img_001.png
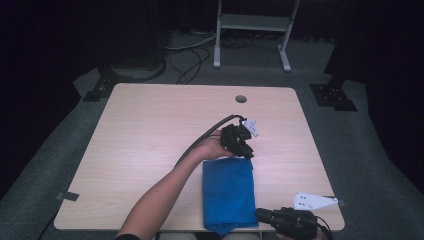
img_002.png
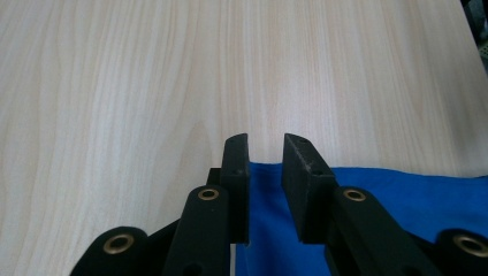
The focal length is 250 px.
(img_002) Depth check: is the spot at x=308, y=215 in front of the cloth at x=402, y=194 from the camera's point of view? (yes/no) Yes.
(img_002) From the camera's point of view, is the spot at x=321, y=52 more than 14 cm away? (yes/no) Yes.
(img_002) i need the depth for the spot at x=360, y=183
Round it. ~17 cm.
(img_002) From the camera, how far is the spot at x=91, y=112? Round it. ~18 cm.
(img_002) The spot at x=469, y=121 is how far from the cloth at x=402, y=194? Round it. ~9 cm.
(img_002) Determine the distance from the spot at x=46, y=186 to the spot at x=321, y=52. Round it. ~23 cm.
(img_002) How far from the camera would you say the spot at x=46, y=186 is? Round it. ~16 cm.
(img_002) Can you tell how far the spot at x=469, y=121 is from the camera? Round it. ~19 cm.
